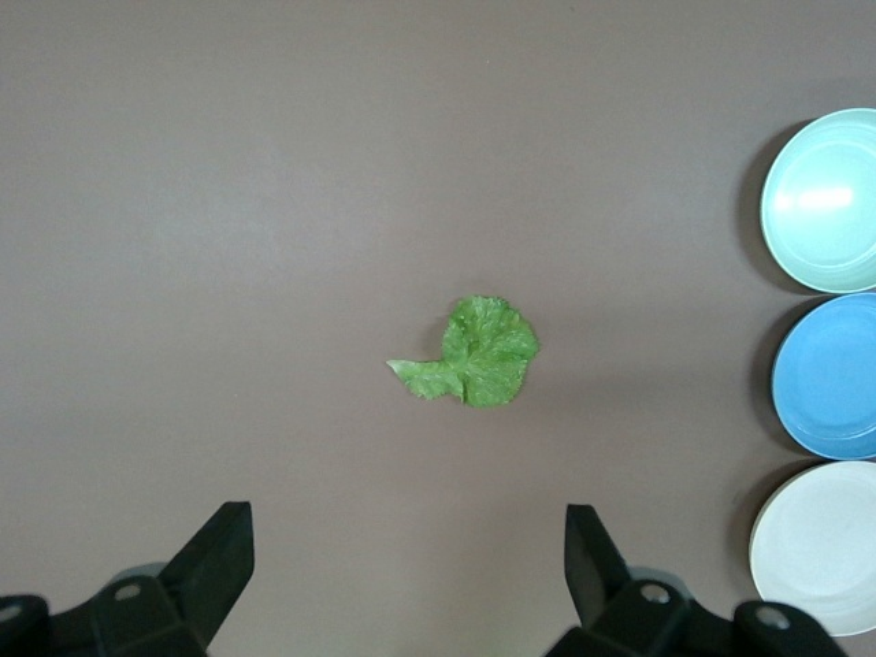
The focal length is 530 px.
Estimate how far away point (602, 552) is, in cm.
12.2
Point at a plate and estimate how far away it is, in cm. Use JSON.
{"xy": [819, 188], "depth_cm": 58.7}
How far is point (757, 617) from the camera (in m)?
0.10
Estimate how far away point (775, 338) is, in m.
0.62
